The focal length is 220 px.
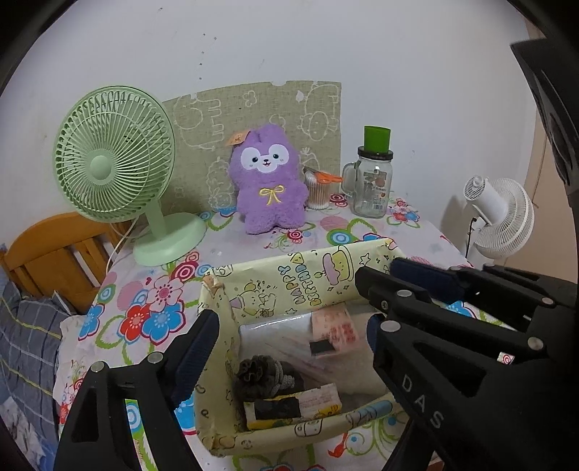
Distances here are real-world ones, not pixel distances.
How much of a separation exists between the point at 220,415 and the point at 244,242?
32.1 centimetres

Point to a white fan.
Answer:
(499, 217)

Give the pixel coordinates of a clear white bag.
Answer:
(271,330)

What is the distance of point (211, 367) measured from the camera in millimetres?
139

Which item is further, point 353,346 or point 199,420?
point 353,346

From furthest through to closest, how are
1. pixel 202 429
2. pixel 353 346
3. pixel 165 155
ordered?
pixel 165 155
pixel 353 346
pixel 202 429

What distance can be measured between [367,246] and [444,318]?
161 mm

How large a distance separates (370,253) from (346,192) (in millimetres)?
289

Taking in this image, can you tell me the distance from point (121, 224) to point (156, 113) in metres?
0.36

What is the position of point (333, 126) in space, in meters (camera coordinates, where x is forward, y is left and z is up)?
(0.453, -0.098, 0.297)

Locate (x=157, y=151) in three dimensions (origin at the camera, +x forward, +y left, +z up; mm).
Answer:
(242, 184, 140)

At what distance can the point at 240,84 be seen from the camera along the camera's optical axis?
35.9 cm

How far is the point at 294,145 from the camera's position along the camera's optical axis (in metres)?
0.47

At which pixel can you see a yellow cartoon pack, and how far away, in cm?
(293, 402), 13.7 cm

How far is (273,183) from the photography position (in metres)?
0.39

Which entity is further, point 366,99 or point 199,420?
point 366,99

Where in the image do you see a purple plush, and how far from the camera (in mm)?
(269, 180), 386 mm

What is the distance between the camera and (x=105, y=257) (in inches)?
19.64

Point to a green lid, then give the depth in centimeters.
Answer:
(377, 140), 35.6 centimeters

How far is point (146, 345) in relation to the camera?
0.23 metres

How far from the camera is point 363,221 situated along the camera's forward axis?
0.44m

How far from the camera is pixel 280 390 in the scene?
0.504 ft

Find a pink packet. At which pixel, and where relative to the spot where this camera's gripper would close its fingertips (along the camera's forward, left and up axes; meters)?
[333,326], offset (0.078, -0.041, -0.037)
